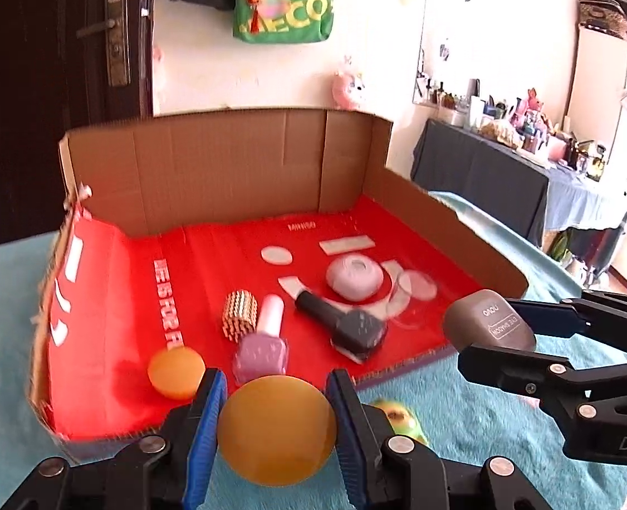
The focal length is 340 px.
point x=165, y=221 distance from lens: 14.1 inches.
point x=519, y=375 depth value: 4.6 inches.
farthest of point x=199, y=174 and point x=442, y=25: Point x=442, y=25.
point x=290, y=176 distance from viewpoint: 15.7 inches.
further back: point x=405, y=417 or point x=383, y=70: Point x=383, y=70.
